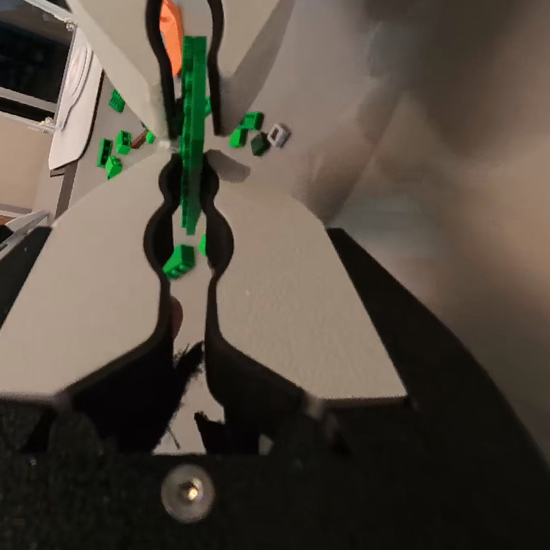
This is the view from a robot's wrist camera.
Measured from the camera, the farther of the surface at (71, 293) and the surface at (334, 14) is the surface at (334, 14).
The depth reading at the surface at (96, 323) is 3 inches.
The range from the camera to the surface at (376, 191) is 6 inches.
